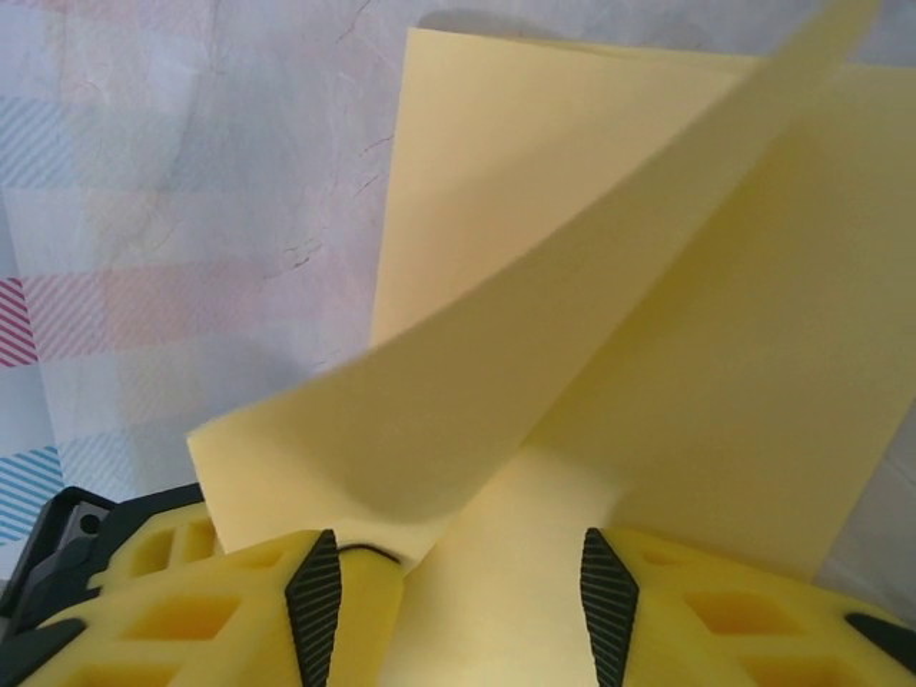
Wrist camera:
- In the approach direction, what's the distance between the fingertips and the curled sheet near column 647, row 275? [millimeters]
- Roughly 7 millimeters.
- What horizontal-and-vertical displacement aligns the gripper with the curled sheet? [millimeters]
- 26 millimeters right; 47 millimeters up.
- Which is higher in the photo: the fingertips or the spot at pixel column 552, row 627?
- The fingertips.
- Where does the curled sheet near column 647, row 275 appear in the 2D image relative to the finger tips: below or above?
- Above.
